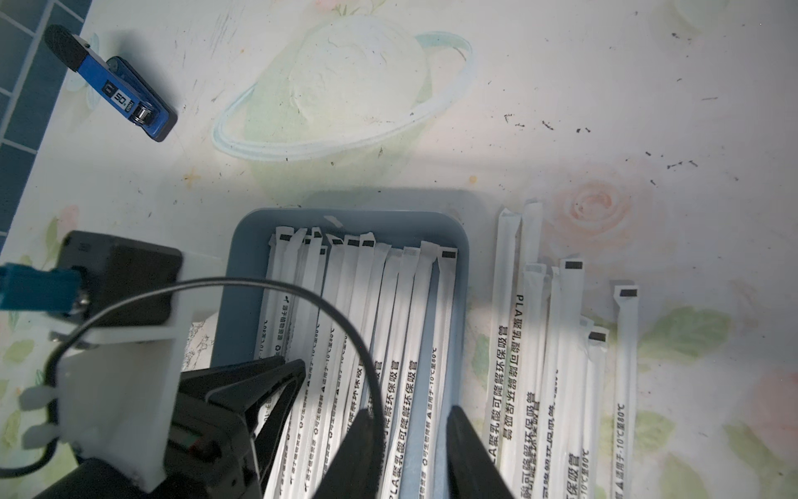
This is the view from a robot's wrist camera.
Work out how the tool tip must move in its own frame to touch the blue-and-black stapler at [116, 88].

Left by 305 millimetres, then up by 104 millimetres, then forward by 276 millimetres

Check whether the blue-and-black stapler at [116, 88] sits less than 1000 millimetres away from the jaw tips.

Yes

